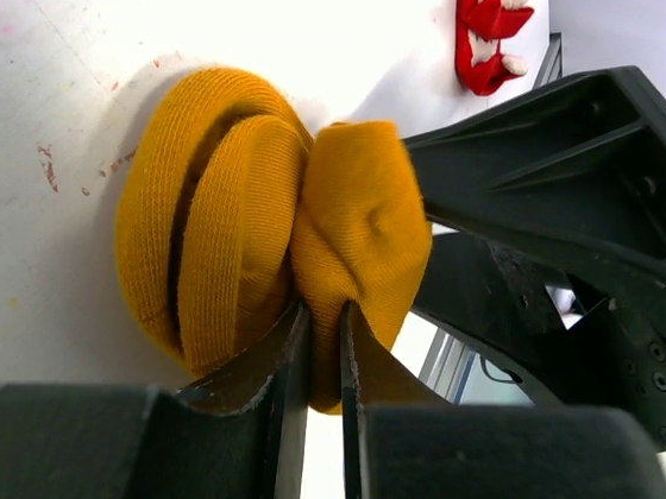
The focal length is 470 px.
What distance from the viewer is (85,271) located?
0.101 metres

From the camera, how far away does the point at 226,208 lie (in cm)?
10.2

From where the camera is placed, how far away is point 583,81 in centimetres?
13.7

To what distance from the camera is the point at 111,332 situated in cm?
10.8

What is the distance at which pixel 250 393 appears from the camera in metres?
0.075

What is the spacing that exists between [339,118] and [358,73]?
2.2 cm

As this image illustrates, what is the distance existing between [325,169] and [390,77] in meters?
0.096

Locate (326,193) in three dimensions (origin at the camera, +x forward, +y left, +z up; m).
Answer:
(0.131, 0.002, 0.016)

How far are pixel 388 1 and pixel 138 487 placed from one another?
206 mm

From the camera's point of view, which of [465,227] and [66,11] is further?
[465,227]

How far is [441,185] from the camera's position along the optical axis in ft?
0.437

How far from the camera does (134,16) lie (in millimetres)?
104

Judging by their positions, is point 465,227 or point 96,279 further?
point 465,227

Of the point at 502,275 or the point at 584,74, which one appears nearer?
the point at 584,74

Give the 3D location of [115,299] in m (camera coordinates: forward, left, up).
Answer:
(0.108, 0.050, -0.012)

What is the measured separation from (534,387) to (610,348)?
0.103 ft

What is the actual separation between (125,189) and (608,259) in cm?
11.4

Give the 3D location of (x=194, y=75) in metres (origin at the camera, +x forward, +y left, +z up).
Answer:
(0.108, 0.032, 0.040)

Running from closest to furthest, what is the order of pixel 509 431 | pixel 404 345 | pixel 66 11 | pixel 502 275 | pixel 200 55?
1. pixel 509 431
2. pixel 66 11
3. pixel 200 55
4. pixel 502 275
5. pixel 404 345

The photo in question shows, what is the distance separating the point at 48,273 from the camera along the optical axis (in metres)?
0.095

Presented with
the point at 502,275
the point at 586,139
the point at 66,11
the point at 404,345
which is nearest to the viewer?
the point at 66,11

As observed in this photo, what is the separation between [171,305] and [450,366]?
0.845 ft

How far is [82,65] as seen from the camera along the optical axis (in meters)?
0.096
